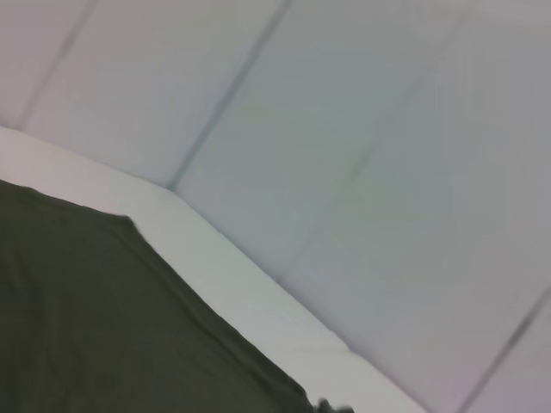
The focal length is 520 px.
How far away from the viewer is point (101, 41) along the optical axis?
0.94m

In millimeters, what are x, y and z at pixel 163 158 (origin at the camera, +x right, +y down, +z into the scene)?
(-238, -114, 1169)

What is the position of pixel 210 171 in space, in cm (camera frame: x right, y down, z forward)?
(-13.5, -8.7, 118.4)

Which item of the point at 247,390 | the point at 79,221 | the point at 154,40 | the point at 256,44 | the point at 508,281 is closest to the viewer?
the point at 247,390

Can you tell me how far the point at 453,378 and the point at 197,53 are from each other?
0.78 m

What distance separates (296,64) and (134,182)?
423 mm

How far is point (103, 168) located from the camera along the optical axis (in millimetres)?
1037

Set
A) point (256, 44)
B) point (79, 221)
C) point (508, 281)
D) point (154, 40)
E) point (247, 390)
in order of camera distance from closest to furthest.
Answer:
1. point (247, 390)
2. point (79, 221)
3. point (508, 281)
4. point (154, 40)
5. point (256, 44)

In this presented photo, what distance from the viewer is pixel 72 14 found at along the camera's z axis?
88.7 centimetres

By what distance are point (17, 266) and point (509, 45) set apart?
81.9cm

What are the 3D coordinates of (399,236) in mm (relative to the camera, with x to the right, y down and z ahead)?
(225, 46, 911)

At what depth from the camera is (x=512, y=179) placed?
2.738ft

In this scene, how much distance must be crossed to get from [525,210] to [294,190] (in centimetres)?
41.9

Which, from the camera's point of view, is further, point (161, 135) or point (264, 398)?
point (161, 135)

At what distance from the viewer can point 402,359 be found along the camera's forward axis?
861 millimetres

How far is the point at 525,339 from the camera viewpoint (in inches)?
30.47

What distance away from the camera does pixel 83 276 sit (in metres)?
0.54

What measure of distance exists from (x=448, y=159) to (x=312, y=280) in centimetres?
32.5

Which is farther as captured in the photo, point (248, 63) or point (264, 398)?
point (248, 63)

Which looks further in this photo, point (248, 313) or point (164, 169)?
point (164, 169)

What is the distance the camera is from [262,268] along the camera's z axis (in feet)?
3.44

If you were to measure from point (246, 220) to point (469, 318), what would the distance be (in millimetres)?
477

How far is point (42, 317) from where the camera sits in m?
0.43
